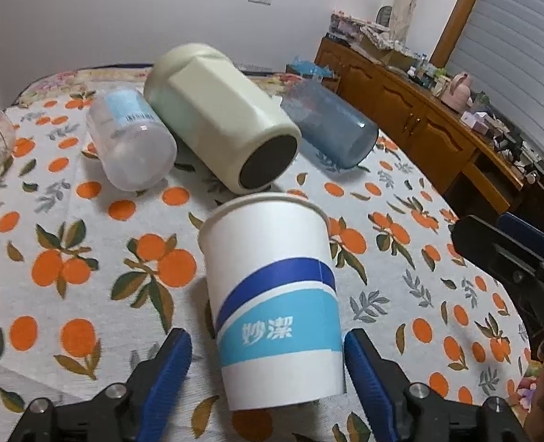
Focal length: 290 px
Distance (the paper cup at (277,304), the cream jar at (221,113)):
5.6 inches
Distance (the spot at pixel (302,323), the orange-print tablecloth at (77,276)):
5.3 inches
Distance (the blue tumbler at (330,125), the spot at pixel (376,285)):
6.7 inches
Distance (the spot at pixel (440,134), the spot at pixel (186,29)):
69.1 inches
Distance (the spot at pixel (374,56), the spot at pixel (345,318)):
75.5 inches
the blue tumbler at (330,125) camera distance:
11.1 inches
